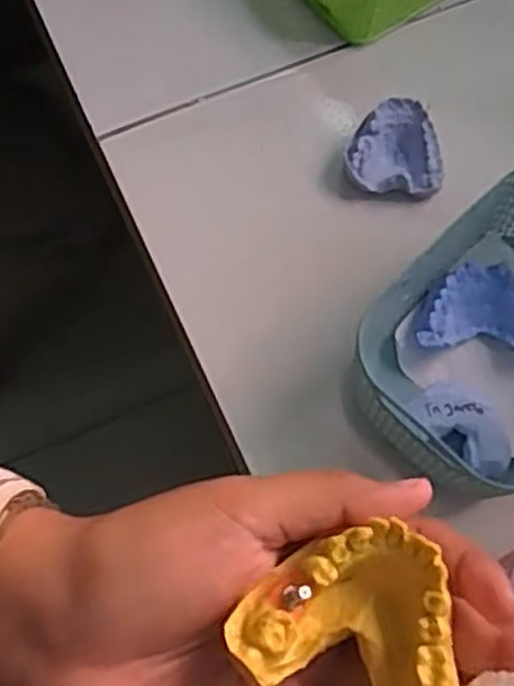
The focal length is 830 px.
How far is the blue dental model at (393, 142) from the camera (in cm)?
52.1
